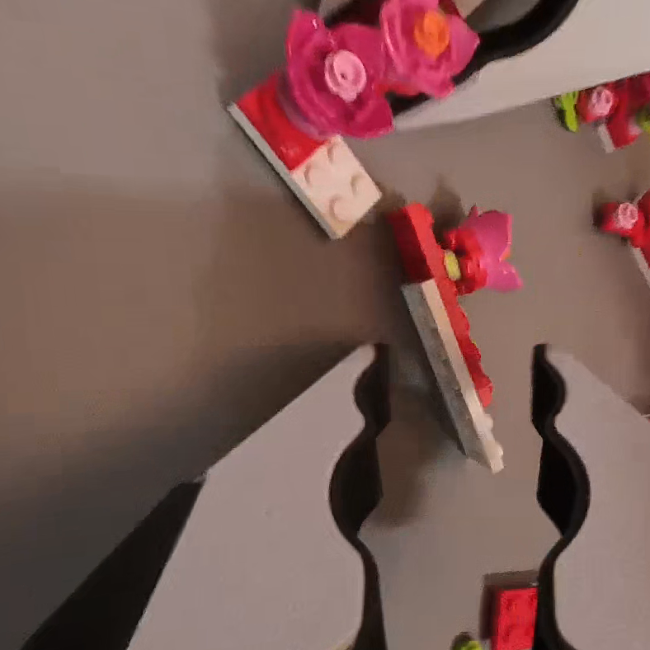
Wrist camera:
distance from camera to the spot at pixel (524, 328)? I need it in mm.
179 mm
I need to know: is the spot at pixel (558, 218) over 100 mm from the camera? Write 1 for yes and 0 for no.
1
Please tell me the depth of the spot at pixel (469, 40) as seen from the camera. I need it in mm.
142 mm
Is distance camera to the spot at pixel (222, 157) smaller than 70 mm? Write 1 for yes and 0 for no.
0
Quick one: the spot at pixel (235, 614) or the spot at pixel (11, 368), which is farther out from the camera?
The spot at pixel (11, 368)
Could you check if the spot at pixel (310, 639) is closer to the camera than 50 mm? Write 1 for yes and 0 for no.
0
